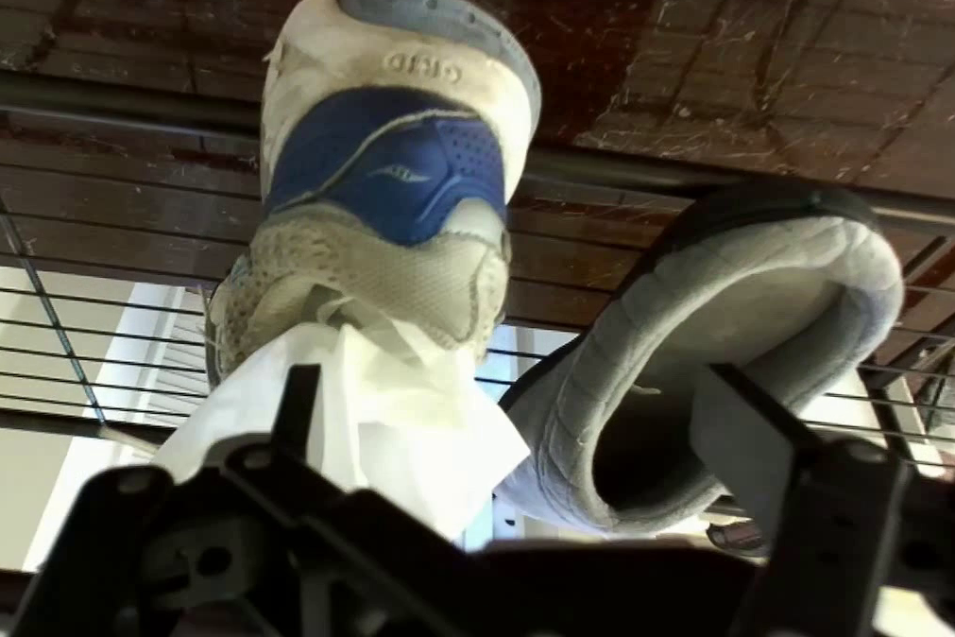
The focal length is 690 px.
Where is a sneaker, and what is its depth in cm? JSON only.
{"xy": [403, 85], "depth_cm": 18.8}
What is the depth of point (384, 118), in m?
0.181
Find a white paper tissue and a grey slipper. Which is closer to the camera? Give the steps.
White paper tissue: pixel (417, 439), depth ≈ 19.2 cm
Grey slipper: pixel (760, 290), depth ≈ 25.3 cm
Compare the depths: 19.2 < 25.3
Answer: white paper tissue
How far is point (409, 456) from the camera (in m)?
0.192
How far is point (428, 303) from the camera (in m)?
0.171
